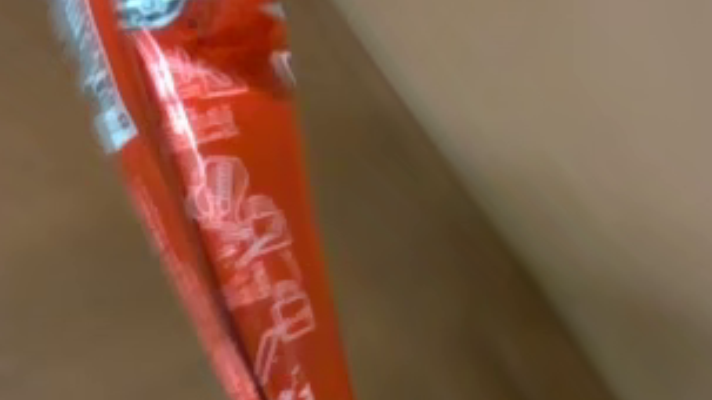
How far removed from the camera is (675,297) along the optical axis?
9.65 inches

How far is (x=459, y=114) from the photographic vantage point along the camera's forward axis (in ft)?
0.941

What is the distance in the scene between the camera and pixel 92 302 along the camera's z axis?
0.214 m

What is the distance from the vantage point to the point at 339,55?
0.302 metres

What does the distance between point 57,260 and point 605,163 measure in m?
0.171

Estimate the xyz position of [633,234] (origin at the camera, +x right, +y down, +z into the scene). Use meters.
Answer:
(0.090, 0.012, 0.249)

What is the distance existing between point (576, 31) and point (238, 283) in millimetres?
190

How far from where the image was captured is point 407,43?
0.294 meters

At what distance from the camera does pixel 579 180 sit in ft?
0.846

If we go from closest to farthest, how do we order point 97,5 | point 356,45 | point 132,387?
point 97,5
point 132,387
point 356,45

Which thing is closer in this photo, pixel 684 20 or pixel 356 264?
pixel 684 20

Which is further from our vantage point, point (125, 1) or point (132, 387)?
point (132, 387)

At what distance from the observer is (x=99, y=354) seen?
0.208 metres

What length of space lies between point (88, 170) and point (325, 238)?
0.260 feet

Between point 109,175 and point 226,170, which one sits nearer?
point 226,170

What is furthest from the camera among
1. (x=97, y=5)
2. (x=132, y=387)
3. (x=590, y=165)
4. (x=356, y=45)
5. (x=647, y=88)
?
(x=356, y=45)

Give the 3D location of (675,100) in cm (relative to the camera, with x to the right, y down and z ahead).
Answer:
(9.1, -2.8, 22.3)

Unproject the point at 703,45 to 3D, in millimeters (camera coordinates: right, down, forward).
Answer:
(94, -41, 212)

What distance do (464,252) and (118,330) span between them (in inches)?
5.09

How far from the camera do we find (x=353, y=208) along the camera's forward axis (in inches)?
10.63

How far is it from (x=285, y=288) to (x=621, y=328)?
0.708 ft

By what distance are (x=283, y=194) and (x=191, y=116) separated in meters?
0.012

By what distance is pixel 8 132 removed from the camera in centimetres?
22.7
